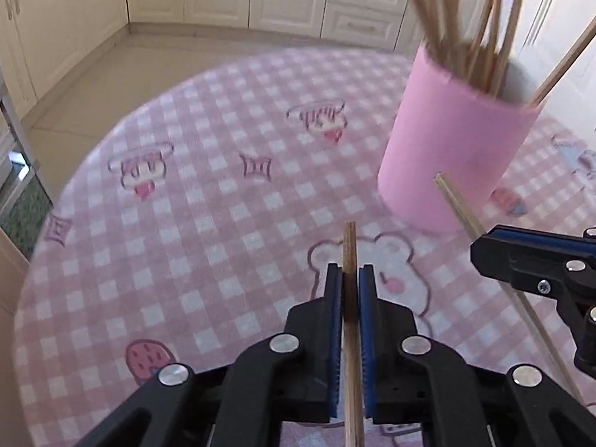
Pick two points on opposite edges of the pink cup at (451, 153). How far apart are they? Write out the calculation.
True size ≈ 7.4 cm
Edges: (394, 123), (500, 179)
Size in the image = sqrt((500 - 394)^2 + (179 - 123)^2) = 120 px
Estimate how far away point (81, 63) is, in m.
1.38
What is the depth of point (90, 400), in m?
0.12
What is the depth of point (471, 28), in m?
1.67
